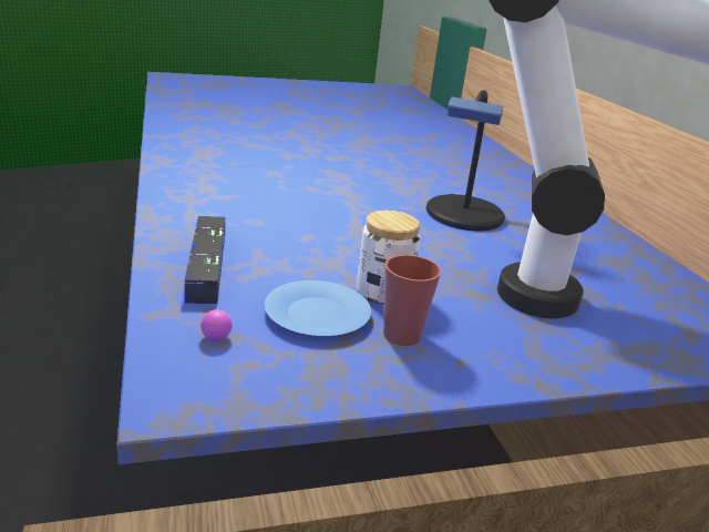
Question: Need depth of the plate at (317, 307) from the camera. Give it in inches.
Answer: roughly 36.1 in

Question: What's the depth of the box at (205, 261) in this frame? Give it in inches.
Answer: roughly 36.9 in

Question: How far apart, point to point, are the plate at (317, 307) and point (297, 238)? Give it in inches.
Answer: roughly 9.5 in

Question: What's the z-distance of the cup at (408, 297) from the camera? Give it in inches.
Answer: roughly 32.1 in

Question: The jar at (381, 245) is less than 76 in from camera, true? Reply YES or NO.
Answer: YES

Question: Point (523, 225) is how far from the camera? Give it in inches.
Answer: roughly 51.1 in

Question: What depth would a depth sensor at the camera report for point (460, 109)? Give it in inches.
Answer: roughly 42.6 in

